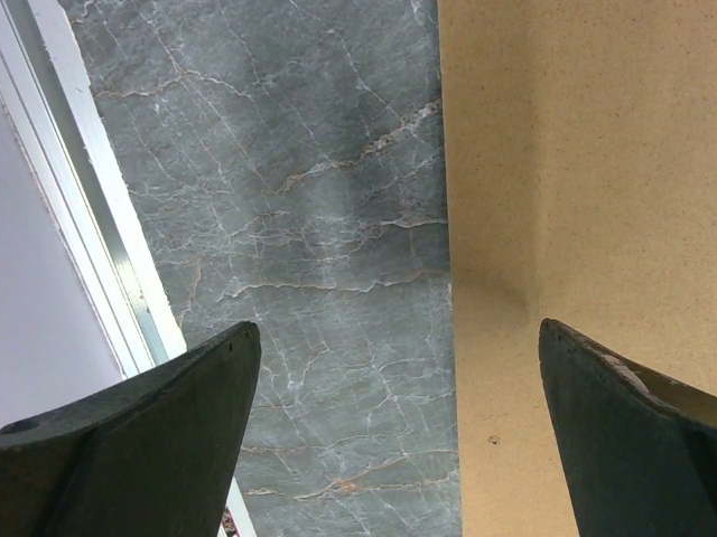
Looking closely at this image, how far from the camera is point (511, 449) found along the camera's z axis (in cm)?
18.2

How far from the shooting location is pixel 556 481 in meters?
0.184

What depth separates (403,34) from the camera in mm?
130

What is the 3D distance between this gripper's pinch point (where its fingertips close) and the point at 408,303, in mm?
19

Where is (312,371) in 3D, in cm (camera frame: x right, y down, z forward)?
(-1.7, 4.0, 18.9)

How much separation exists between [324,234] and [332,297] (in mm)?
24

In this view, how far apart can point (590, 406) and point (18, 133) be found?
0.254 metres

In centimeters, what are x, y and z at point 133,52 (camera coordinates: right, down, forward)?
(-6.7, -6.5, 15.1)

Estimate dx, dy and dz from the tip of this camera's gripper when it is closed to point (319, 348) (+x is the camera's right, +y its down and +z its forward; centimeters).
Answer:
(-2.6, 1.1, 3.4)

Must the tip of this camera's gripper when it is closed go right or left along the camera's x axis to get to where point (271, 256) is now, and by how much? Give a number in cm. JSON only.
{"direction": "left", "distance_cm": 4.2}

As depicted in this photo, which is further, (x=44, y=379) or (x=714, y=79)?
(x=44, y=379)

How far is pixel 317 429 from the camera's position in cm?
20.1

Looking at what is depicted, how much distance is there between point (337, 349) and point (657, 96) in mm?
130

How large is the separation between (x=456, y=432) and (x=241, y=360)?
0.314 ft

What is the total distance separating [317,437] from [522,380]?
89 mm

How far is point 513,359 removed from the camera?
164mm

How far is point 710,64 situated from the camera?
11.4 centimetres

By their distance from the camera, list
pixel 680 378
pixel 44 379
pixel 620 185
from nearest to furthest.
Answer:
pixel 620 185 → pixel 680 378 → pixel 44 379

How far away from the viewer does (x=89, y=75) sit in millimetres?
157

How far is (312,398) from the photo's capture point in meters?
0.195

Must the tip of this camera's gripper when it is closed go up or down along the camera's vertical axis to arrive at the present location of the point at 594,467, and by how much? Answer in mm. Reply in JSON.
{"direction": "down", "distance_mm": 24}

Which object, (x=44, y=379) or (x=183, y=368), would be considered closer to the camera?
(x=183, y=368)

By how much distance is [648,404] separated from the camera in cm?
7.8

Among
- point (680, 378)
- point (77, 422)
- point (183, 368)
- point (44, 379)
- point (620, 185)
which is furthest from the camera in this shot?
point (44, 379)

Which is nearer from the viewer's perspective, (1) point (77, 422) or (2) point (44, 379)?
(1) point (77, 422)

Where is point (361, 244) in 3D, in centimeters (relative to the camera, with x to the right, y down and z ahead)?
(0.1, -0.8, 16.0)

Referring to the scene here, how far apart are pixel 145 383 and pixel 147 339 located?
158 millimetres
